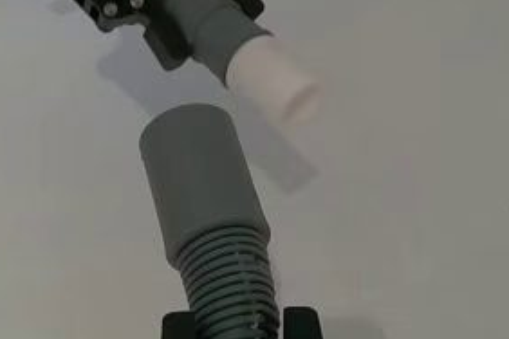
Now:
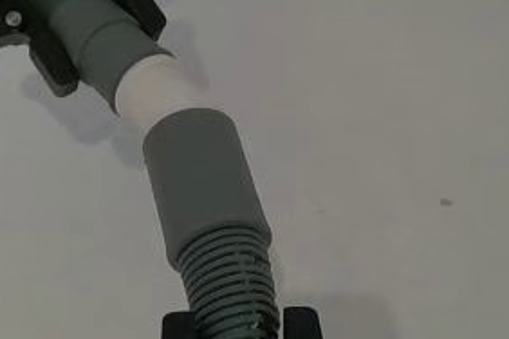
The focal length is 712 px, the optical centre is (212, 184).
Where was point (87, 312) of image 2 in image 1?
[165, 279]
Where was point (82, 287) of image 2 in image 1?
[160, 256]
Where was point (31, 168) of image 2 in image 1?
[112, 147]
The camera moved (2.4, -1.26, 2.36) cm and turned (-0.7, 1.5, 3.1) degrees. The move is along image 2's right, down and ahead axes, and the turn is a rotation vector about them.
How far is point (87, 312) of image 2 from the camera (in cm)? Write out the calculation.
Match in image 1: (165, 279)
Lens distortion: small
With the camera's turn undone = (165, 279) rotated by (0.7, -1.5, -3.1) degrees = (151, 273)
Disparity in x = 151 − 87 = 64 px
Pixels from centre = 151 − 212 = -61 px
Depth = (focal length × move right − pixels from centre × move ahead) ÷ disparity = (712 × 2.4 − (-61) × 2.36) ÷ 64 = (1708.8 − (-143.96)) ÷ 64 = 1852.76 ÷ 64 = 28.9 cm
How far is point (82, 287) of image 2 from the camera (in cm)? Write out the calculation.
Match in image 1: (160, 256)
Lens distortion: small
With the camera's turn undone = (160, 256) rotated by (0.7, -1.5, -3.1) degrees = (145, 251)
Disparity in x = 145 − 82 = 63 px
Pixels from centre = 145 − 212 = -67 px
Depth = (focal length × move right − pixels from centre × move ahead) ÷ disparity = (712 × 2.4 − (-67) × 2.36) ÷ 63 = (1708.8 − (-158.12)) ÷ 63 = 1866.92 ÷ 63 = 29.6 cm
